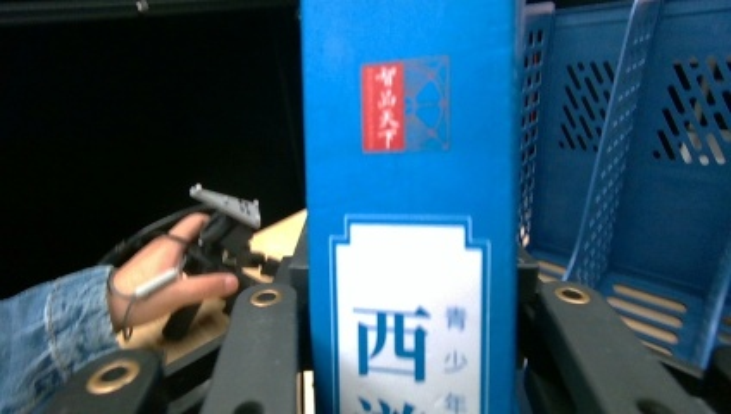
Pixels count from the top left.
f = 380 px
The 3D distance between the point at column 81, row 102 and the point at column 276, row 78 comes to 63.4 cm.
In the real scene, the point at column 316, row 173 and the point at column 664, row 261 are separated by 43.8 cm, point to point.
The point at column 659, row 252 sits 37.1 cm from the camera.
Taking depth into account, the point at column 659, row 252 and the point at column 645, row 288 are 4.1 cm apart.
The distance between the camera and the point at column 664, row 157 comes out to 33.7 cm.
Between the point at column 81, row 102 and the point at column 645, row 288, the object deeper in the scene is the point at column 81, row 102.
